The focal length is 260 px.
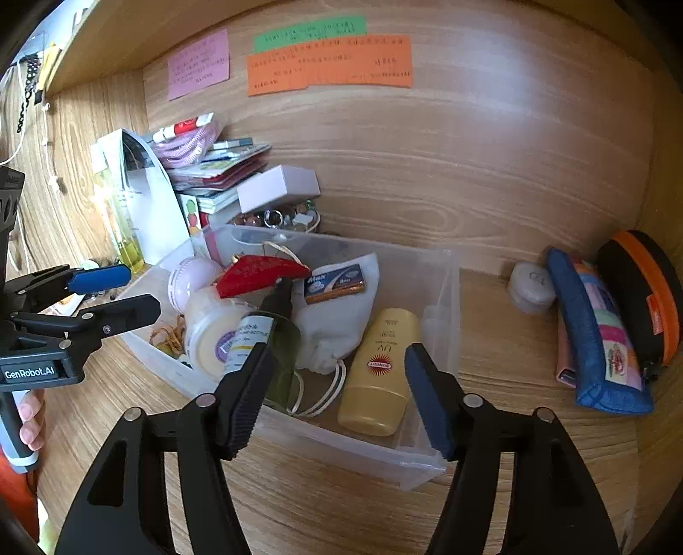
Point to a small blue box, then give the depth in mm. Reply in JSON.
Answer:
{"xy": [335, 284], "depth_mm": 199}

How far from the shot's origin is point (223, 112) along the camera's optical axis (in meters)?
0.292

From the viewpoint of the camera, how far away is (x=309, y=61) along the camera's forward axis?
0.220m

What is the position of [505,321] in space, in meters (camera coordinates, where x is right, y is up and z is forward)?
(0.175, -0.039, 0.234)

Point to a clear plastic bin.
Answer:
(440, 295)

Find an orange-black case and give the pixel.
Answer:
(645,290)

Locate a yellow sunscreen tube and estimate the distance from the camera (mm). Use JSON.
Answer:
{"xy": [382, 372], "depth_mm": 167}

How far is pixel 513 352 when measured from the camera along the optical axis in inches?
8.00

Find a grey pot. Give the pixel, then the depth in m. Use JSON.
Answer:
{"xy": [532, 288], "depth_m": 0.234}

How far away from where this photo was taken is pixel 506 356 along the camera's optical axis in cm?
20.1

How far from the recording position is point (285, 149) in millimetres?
303

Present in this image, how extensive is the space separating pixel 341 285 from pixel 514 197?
219 millimetres

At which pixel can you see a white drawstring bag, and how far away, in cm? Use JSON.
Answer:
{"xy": [337, 325], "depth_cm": 18.2}

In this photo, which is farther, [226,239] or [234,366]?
[226,239]

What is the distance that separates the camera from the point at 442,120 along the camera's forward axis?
21.9 centimetres

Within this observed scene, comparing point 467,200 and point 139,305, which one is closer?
point 139,305

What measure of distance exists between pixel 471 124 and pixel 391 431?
28.4cm

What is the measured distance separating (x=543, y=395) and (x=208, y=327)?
0.272 metres

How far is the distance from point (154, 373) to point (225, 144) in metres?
0.268

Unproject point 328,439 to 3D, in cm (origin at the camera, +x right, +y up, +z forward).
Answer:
(-0.4, -6.3, 9.4)

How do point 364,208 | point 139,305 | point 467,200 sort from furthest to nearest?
1. point 364,208
2. point 467,200
3. point 139,305

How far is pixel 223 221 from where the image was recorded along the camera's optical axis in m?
0.291

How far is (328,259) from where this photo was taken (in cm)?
23.5
